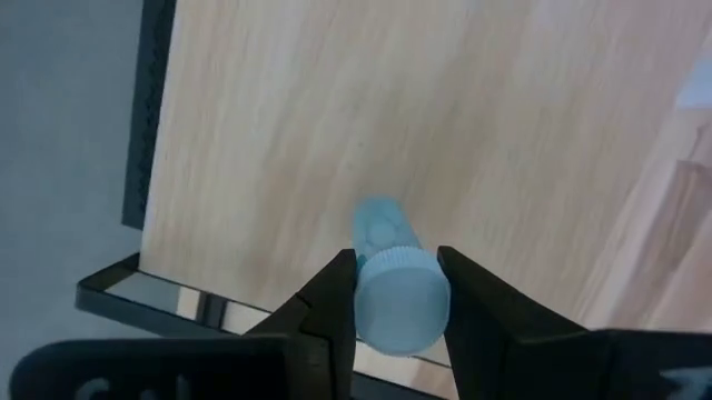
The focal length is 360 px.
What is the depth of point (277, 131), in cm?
14.9
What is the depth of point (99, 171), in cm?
113.8
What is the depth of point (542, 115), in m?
0.138
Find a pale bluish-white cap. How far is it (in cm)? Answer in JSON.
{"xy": [402, 299], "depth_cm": 8.4}
